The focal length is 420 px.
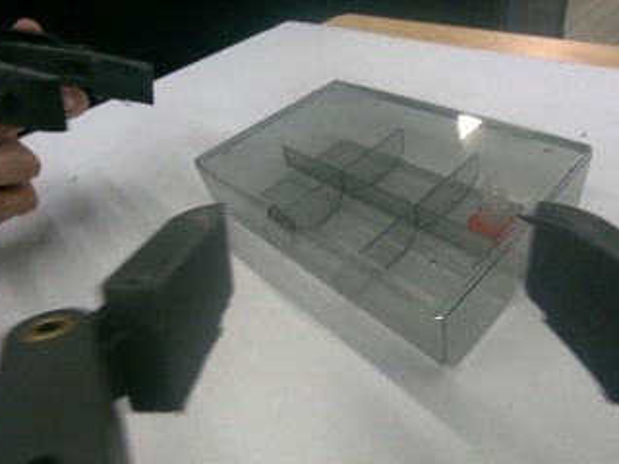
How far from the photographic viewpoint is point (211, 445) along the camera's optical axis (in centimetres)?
17.8

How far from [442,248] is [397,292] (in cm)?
7.2

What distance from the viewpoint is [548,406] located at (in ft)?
0.507

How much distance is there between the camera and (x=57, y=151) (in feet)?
1.425

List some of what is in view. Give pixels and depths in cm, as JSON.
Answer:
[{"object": "box", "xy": [395, 207], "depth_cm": 23.2}]

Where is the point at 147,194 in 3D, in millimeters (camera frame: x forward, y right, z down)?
(340, -124, -29)

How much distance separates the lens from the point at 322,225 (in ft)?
0.857

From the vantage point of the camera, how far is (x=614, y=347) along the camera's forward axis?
0.069 metres

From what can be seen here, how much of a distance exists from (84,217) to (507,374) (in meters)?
0.310

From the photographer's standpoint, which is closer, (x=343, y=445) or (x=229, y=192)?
(x=343, y=445)

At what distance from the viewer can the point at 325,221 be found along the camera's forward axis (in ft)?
0.860

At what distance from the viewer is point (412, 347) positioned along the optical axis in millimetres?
188

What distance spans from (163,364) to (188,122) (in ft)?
1.264

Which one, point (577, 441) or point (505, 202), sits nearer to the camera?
point (577, 441)

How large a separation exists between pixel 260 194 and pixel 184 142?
5.28 inches

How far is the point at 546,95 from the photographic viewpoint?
320mm

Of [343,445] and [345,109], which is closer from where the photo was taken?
[343,445]

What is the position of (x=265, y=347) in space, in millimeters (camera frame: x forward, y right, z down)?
(207, -21, 56)
